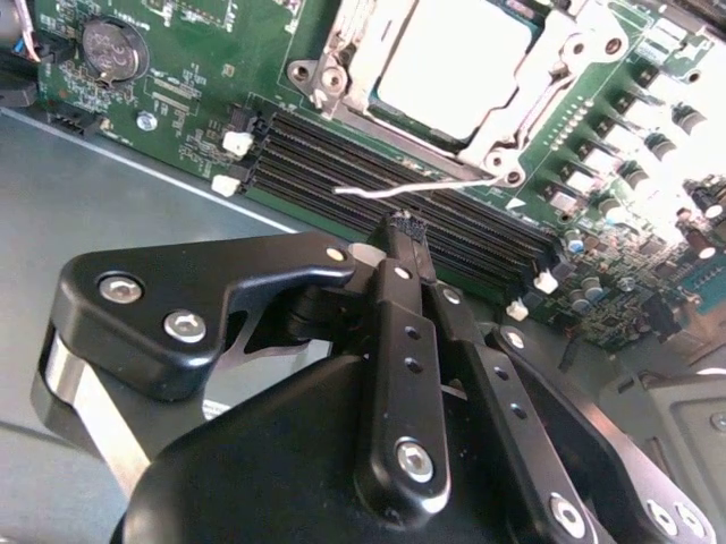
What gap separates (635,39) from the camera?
0.149m

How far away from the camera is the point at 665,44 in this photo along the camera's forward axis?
5.88 inches

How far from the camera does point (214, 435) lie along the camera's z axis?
62 mm

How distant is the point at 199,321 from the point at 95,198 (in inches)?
4.98

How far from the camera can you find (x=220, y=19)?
158 mm

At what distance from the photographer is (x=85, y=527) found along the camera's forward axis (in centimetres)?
10.0

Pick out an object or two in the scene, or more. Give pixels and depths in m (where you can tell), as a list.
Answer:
- cpu cover (523, 86): 0.155 m
- thin wire locking lever (422, 187)

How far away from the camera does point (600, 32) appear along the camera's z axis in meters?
0.147

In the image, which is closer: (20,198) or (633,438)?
(20,198)

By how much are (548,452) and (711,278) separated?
18.1 cm

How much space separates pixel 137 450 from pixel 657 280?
229mm

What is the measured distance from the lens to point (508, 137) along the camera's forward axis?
0.173 meters

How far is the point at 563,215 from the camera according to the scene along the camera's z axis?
194 millimetres

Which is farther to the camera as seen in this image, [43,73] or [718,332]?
[718,332]

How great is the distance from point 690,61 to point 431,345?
14.4 cm

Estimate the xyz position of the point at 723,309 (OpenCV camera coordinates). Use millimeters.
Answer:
(162, 18, 199)

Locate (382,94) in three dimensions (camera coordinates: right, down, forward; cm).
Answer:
(0.7, -6.3, 16.1)
